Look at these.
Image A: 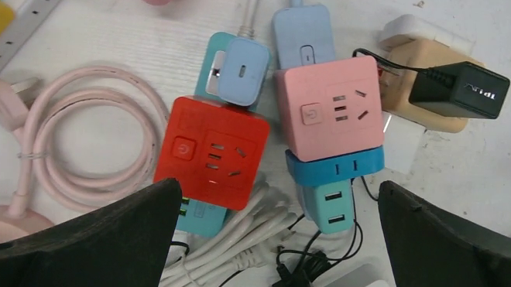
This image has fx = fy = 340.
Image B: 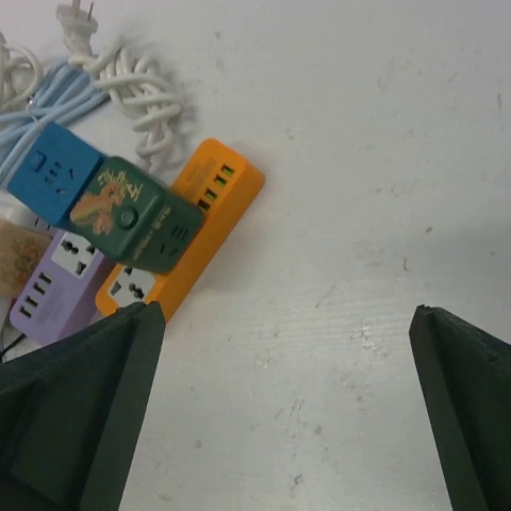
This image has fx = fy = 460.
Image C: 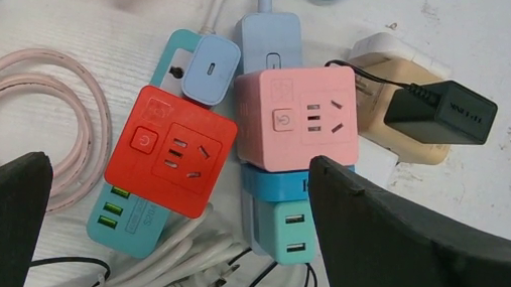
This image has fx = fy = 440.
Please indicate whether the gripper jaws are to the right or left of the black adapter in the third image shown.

Left.

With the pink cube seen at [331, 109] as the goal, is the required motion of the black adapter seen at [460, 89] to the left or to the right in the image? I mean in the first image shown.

Left.

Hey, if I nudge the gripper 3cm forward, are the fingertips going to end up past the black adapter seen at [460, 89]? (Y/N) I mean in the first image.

N.

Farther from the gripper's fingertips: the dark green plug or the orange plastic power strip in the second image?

The orange plastic power strip.

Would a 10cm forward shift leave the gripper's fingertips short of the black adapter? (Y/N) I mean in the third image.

N.

